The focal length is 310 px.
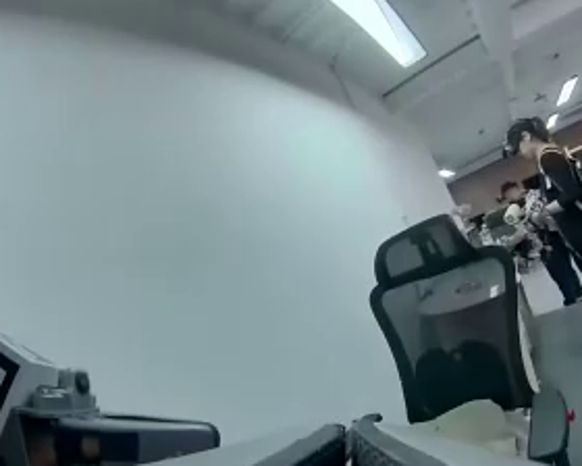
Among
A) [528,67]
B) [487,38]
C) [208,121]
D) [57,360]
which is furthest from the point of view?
[528,67]

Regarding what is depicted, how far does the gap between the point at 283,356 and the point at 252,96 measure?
121.4cm

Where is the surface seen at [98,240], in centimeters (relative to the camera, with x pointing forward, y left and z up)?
(80.5, 52.1, -1.2)

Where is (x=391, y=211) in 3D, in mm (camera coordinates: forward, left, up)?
(2240, -742, 171)

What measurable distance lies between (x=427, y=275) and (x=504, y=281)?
26.3 centimetres

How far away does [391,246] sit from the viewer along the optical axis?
43.22 inches

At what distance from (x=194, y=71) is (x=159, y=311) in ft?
3.31

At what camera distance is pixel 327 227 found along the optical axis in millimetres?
1568

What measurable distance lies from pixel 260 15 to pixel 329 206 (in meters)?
1.24

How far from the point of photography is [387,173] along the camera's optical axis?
245.3 cm

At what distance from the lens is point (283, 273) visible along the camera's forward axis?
1242mm

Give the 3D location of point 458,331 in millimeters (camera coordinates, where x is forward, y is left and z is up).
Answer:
(898, -545, -322)

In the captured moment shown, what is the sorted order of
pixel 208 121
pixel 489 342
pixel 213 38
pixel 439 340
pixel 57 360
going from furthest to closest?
pixel 213 38
pixel 208 121
pixel 439 340
pixel 489 342
pixel 57 360

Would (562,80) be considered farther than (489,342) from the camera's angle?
Yes

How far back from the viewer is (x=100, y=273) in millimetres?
778

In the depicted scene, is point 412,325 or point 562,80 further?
point 562,80

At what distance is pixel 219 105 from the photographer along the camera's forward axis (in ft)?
4.36

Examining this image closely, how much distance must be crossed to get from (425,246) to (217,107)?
102.1 centimetres

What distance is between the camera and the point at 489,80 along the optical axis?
310.8cm

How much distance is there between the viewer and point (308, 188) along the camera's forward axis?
157.5 centimetres

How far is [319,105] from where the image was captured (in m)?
2.00

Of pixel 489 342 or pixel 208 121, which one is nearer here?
pixel 489 342

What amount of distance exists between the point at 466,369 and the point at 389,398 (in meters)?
0.68
